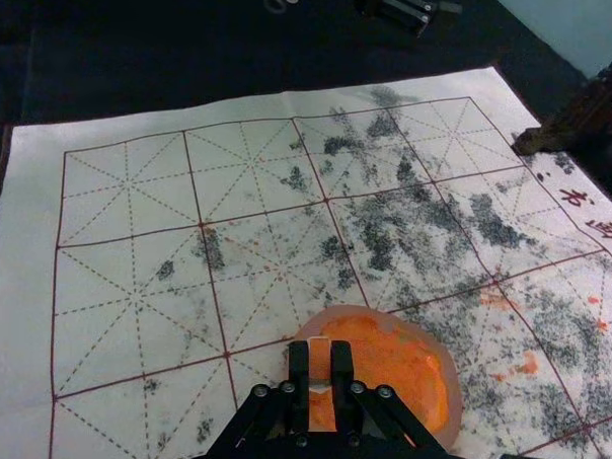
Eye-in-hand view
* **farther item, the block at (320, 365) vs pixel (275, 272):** Pixel (275, 272).
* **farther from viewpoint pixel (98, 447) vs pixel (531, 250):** Pixel (531, 250).
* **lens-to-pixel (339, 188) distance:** 32.8 cm.
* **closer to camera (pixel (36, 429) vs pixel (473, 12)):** Pixel (36, 429).
